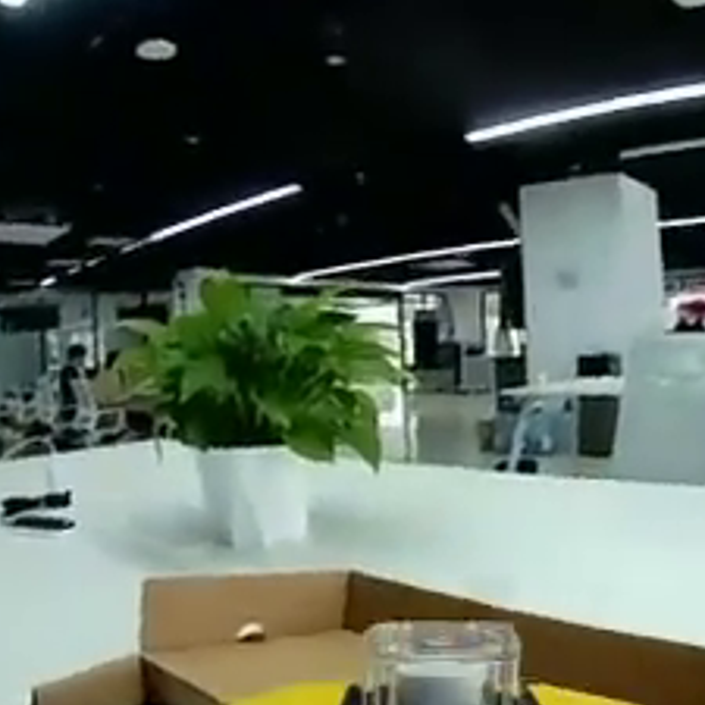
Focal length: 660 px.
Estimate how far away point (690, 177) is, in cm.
511.3
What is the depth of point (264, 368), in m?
0.76
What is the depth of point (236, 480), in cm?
77.9
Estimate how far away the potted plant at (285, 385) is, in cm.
80.5
